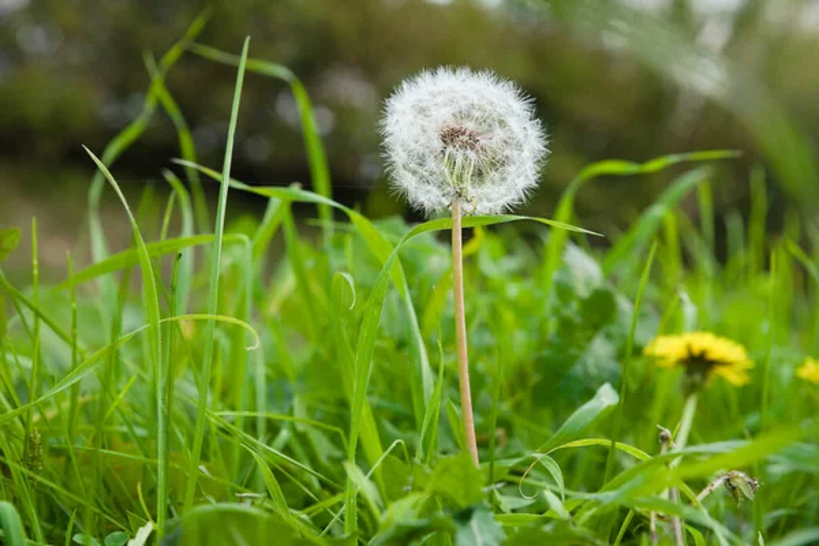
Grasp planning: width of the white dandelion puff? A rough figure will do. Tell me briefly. It's about 4 centimetres across.
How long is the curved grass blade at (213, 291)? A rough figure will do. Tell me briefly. 12 centimetres or so.
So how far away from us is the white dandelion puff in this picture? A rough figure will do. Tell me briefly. It's 30 centimetres away.
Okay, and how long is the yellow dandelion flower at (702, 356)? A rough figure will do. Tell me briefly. It's 4 centimetres long.
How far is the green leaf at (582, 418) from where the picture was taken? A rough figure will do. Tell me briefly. The depth is 35 centimetres.
